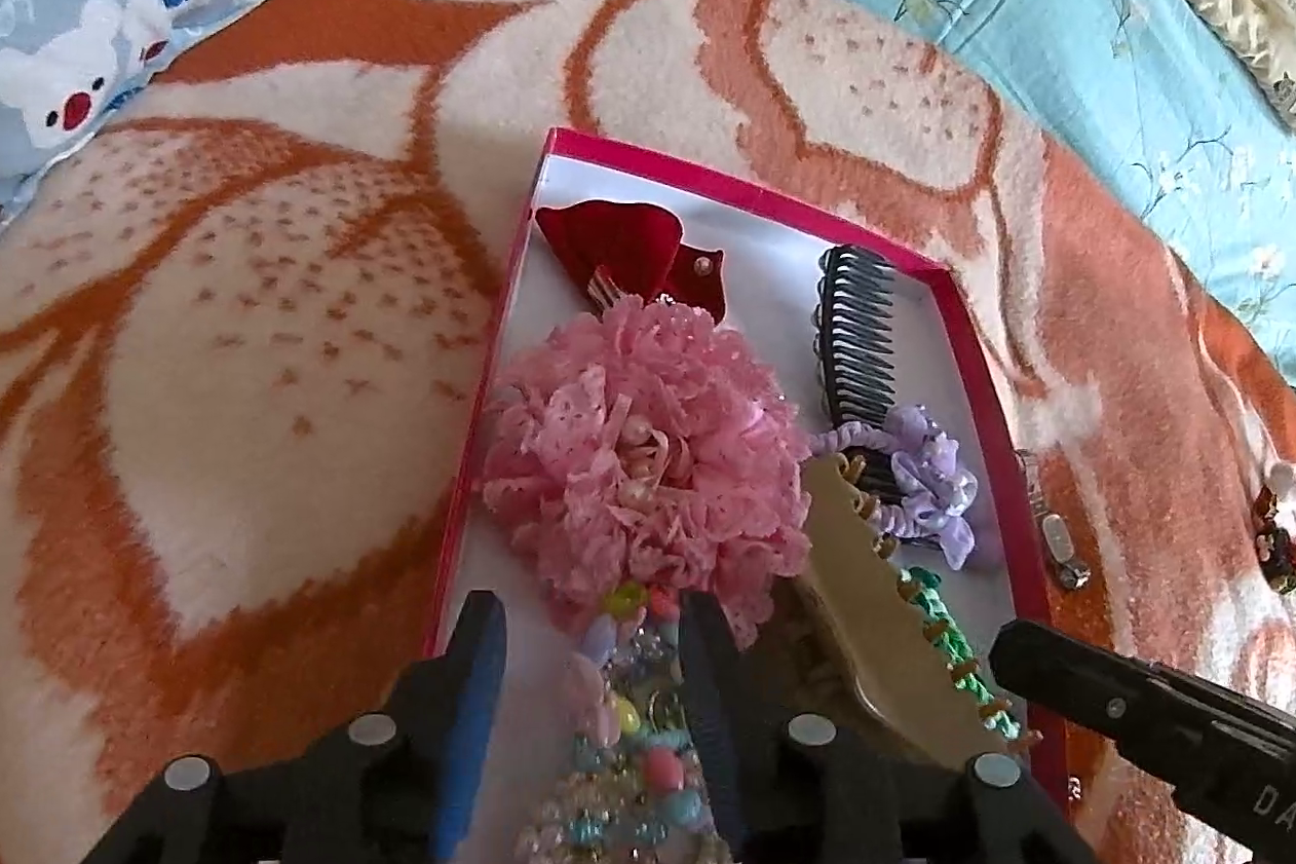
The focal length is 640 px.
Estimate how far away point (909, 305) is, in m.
0.28
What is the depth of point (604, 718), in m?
0.13
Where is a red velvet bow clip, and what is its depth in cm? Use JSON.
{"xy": [634, 243], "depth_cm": 22.9}
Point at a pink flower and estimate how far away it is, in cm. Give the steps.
Position in the image: (646, 452)
Endpoints: (486, 448), (800, 483)
Apparent size = √((800 − 486)² + (483 − 448)²) = 316 px
Physical size ≈ 8.1 cm
Depth = focal length × physical size ÷ apparent size = 640 × 8.1 ÷ 316 = 16.4 cm
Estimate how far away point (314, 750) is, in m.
0.07
